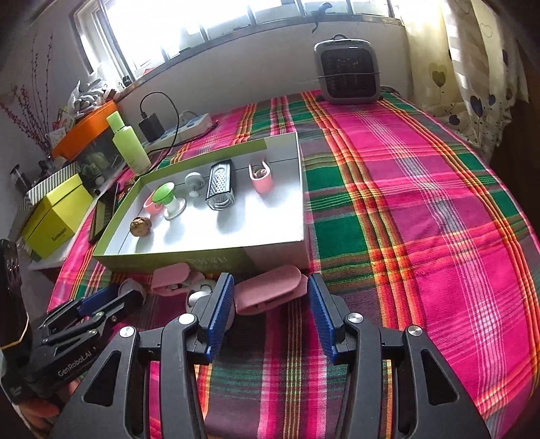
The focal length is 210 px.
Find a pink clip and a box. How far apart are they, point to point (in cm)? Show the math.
Pink clip: pixel (261, 179), depth ≈ 19.8 cm
Box: pixel (259, 233), depth ≈ 17.8 cm
Gap across the image ≈ 5.2 cm
Depth gap = 19.8 - 17.8 = 2.0 cm
Distance = √(gap across the image² + depth gap²) = √(5.2² + 2.0²) = 5.6 cm
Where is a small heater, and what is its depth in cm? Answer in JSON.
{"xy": [347, 67], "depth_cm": 26.6}
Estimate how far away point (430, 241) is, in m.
0.125
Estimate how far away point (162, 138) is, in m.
0.426
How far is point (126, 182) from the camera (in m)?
0.310
